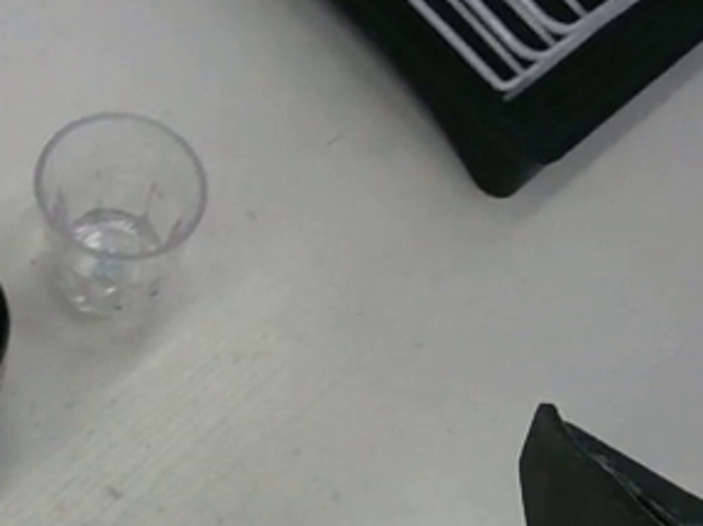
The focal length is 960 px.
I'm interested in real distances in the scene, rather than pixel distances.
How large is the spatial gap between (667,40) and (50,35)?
31.4 cm

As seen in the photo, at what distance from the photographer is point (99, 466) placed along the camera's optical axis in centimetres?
37.2

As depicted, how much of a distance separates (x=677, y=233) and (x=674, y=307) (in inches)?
1.77

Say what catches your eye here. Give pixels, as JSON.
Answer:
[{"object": "small glass", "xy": [118, 206]}]

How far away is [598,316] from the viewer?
47.6 centimetres

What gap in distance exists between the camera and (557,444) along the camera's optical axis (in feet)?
0.437

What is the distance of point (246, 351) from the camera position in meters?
0.413

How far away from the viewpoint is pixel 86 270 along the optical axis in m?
0.364

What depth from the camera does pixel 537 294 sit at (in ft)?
1.544

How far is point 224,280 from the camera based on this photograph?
16.74 inches

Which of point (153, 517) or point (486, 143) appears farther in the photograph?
point (486, 143)

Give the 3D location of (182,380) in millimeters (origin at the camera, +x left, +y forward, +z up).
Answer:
(72, 399, -50)

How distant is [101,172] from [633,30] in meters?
0.285

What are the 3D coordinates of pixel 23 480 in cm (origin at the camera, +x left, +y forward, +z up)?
(12.8, 36.1, -8.5)

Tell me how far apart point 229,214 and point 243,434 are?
0.105 meters

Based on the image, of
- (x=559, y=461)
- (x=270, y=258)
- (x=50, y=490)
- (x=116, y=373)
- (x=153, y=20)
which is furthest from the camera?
(x=153, y=20)

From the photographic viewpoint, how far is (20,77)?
1.452 ft
